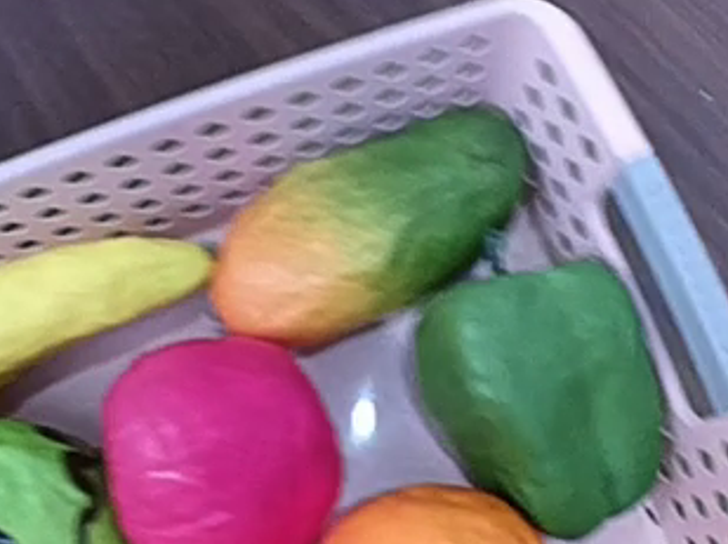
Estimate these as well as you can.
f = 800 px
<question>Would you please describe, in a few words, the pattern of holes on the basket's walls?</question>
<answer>Rows of diamond-shaped holes</answer>
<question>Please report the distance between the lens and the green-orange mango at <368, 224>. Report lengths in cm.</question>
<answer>Approx. 24.5 cm</answer>
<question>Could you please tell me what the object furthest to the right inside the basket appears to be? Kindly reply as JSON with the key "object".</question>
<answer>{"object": "green bell pepper"}</answer>
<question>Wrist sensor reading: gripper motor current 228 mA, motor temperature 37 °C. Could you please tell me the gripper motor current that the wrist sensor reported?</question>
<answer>The reported gripper motor current is 228 mA.</answer>
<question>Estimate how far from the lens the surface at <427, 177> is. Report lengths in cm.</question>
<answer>Approx. 25.0 cm</answer>
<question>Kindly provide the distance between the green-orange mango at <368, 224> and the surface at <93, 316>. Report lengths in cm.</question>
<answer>Approx. 8.9 cm</answer>
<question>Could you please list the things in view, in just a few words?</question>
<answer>Basket, mango, bell pepper, yellow banana-like item, pink round item, orange item, green leafy item</answer>
